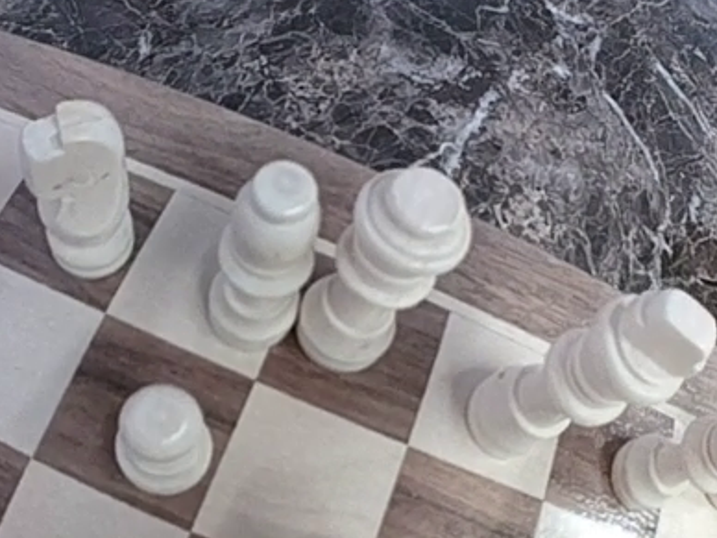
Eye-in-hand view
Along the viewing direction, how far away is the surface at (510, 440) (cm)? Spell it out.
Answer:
eleven centimetres
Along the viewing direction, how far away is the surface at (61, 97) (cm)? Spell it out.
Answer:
thirteen centimetres
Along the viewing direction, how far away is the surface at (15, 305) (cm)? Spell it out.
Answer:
eleven centimetres
